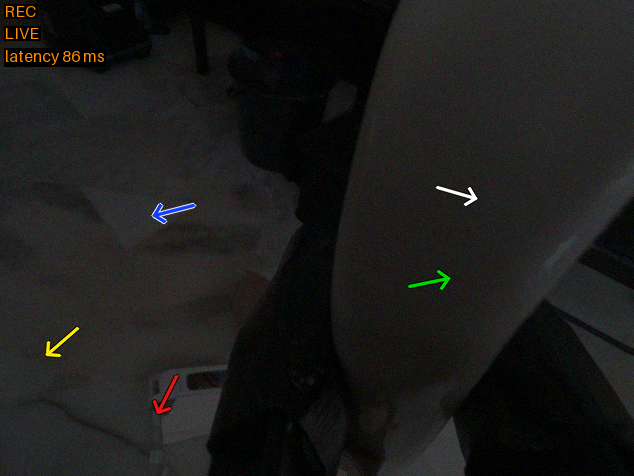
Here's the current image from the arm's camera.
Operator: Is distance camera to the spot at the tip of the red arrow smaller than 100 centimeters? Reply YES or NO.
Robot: YES.
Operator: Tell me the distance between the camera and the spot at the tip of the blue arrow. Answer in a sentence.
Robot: Measured from the camera, the spot at the tip of the blue arrow is 99.5 centimeters away.
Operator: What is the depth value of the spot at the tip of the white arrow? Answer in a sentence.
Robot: Judging by eye, the spot at the tip of the white arrow is 5.6 centimeters from the camera.
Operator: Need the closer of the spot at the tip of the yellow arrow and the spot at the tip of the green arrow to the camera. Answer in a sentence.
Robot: Looking at the spot at the tip of the yellow arrow and the spot at the tip of the green arrow, what sits nearer the lens is the spot at the tip of the green arrow.
